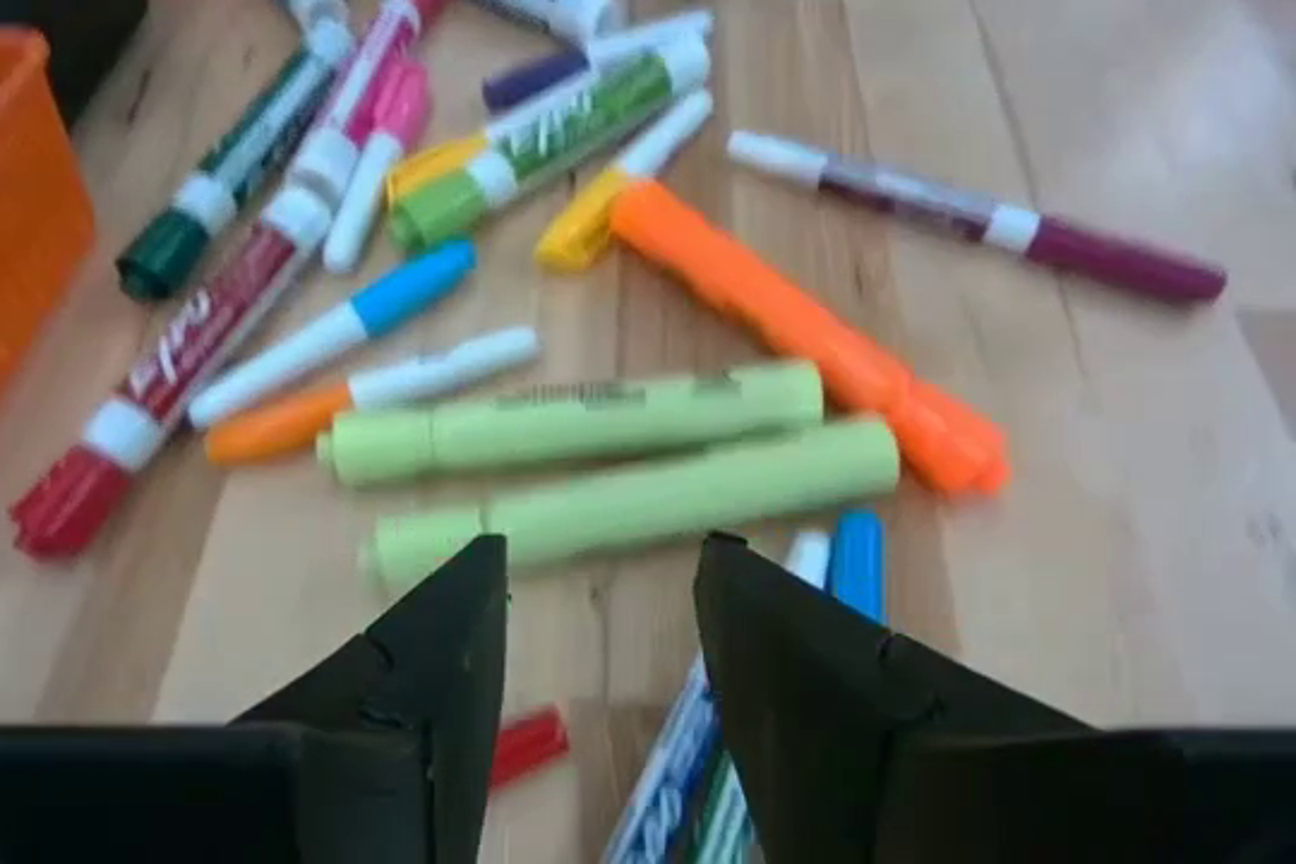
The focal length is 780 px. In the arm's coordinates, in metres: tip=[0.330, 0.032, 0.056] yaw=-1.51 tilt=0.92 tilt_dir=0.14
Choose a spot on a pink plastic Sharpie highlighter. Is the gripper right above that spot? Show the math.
Pink plastic Sharpie highlighter: at (1050, 241)
Spot straight below the gripper: (618, 697)
Offset right in the picture: about 0.125 m
Offset up in the picture: about 0.116 m
Picture right, in the arm's axes = (cos(yaw), sin(yaw)) = (cos(-1.51), sin(-1.51)) = (0.061, -0.998)
Picture up, in the arm's axes = (-sin(yaw), cos(yaw)) = (0.998, 0.061)
Move = offset right * picture right + offset up * picture up = 0.125 * (0.061, -0.998) + 0.116 * (0.998, 0.061) = (0.123, -0.118) m
Goal = tip + move = (0.330, 0.032) + (0.123, -0.118) = (0.453, -0.086) m
Length of the move = sqrt(0.123^2 + (-0.118)^2) = 0.170 m
Lined up (within 0.02 m)? 0.170 >= 0.02, so no
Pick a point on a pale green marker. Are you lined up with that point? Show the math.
Pale green marker: at (548, 423)
Spot straight below the gripper: (618, 697)
Offset right in the picture: about -0.013 m
Offset up in the picture: about 0.058 m
Picture right, in the arm's axes = (cos(yaw), sin(yaw)) = (cos(-1.51), sin(-1.51)) = (0.061, -0.998)
Picture up, in the arm's axes = (-sin(yaw), cos(yaw)) = (0.998, 0.061)
Move = offset right * picture right + offset up * picture up = -0.013 * (0.061, -0.998) + 0.058 * (0.998, 0.061) = (0.057, 0.017) m
Goal = tip + move = (0.330, 0.032) + (0.057, 0.017) = (0.387, 0.049) m
Length of the move = sqrt(0.057^2 + 0.017^2) = 0.059 m
Lined up (within 0.02 m)? 0.059 >= 0.02, so no
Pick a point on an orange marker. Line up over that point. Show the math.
Orange marker: at (949, 440)
Spot straight below the gripper: (618, 697)
Offset right in the picture: about 0.078 m
Offset up in the picture: about 0.050 m
Picture right, in the arm's axes = (cos(yaw), sin(yaw)) = (cos(-1.51), sin(-1.51)) = (0.061, -0.998)
Picture up, in the arm's axes = (-sin(yaw), cos(yaw)) = (0.998, 0.061)
Move = offset right * picture right + offset up * picture up = 0.078 * (0.061, -0.998) + 0.050 * (0.998, 0.061) = (0.055, -0.075) m
Goal = tip + move = (0.330, 0.032) + (0.055, -0.075) = (0.385, -0.043) m
Length of the move = sqrt(0.055^2 + (-0.075)^2) = 0.093 m
Lined up already (within 0.02 m)? 0.093 >= 0.02, so no
